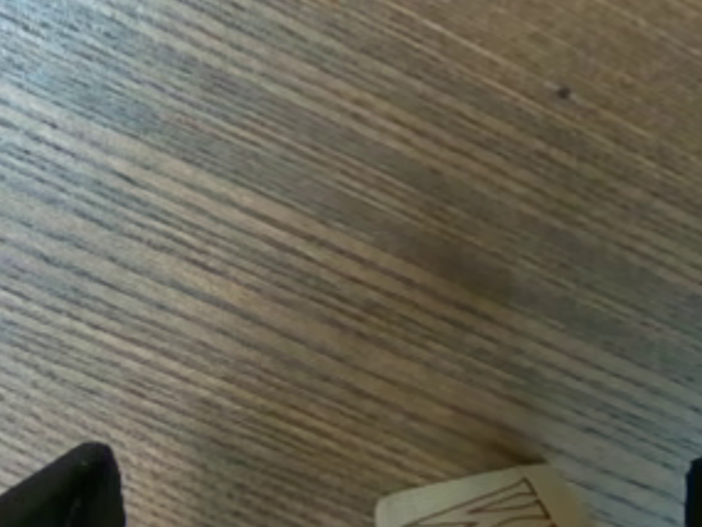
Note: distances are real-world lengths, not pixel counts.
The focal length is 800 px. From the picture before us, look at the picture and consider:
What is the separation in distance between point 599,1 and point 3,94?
3.56 inches

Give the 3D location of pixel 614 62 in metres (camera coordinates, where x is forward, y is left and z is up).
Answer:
(0.121, -0.042, 0.032)

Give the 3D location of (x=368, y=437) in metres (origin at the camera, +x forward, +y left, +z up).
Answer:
(0.129, -0.003, -0.027)

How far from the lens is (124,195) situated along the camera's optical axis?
122 mm

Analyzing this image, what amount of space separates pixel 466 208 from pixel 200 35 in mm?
48

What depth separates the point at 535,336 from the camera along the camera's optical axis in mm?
128

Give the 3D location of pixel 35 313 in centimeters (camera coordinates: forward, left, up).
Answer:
(12.4, 4.6, -0.7)

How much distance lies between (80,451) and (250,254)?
4.0 cm

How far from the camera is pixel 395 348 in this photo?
127 mm

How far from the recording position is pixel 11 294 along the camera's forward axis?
123 mm

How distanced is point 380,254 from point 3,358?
5.8 centimetres

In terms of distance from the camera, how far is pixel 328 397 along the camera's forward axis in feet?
0.42

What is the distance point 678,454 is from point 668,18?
72mm

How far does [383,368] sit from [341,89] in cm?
4.4

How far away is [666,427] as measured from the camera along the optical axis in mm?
130

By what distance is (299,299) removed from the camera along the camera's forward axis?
12.5 centimetres

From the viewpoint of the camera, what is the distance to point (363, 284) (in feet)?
0.41

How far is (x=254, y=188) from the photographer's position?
0.401 feet
